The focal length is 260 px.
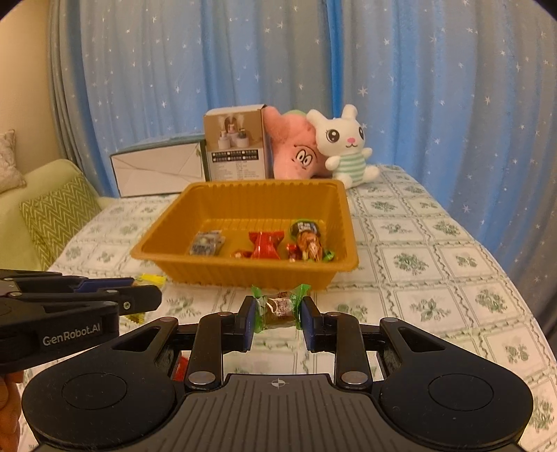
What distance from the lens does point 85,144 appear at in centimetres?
108.4

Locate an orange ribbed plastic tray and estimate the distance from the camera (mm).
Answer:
(167,229), 363 mm

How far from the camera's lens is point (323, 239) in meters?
0.402

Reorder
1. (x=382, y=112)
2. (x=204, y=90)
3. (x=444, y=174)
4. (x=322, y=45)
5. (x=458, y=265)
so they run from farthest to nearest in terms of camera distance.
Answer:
1. (x=204, y=90)
2. (x=444, y=174)
3. (x=382, y=112)
4. (x=322, y=45)
5. (x=458, y=265)

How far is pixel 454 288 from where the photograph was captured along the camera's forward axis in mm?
289

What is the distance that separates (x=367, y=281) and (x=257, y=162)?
14.88 inches

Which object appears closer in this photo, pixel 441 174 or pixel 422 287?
pixel 422 287

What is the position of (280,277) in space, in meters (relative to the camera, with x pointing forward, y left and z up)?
(0.294, -0.003, -0.042)

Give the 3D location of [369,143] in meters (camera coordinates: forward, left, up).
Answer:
(0.697, -0.270, 0.287)

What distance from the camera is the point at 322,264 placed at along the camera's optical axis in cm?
26.3

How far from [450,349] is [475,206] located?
889mm

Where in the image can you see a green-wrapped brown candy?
(278,307)

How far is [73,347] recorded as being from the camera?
78mm

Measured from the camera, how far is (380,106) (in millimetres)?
626

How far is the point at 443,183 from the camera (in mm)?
728

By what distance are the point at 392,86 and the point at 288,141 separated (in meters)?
0.358

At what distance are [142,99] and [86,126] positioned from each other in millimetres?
495

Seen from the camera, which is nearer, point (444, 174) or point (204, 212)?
point (204, 212)

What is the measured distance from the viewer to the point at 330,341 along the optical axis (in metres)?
0.093
